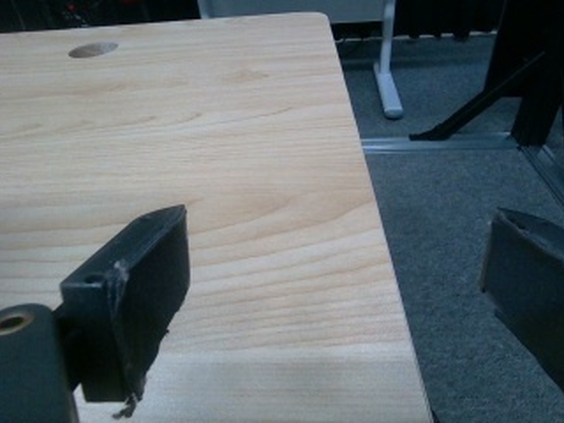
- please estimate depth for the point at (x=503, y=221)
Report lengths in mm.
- 85 mm.
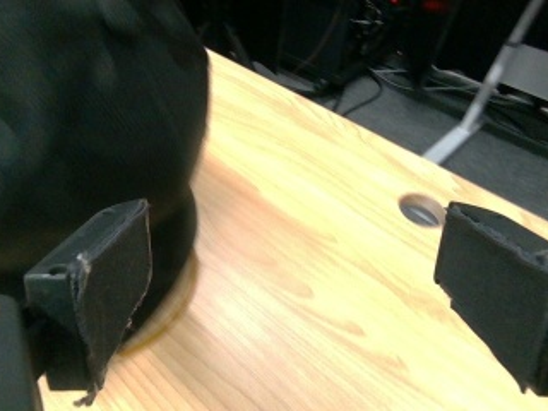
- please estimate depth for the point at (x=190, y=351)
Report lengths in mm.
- 268 mm.
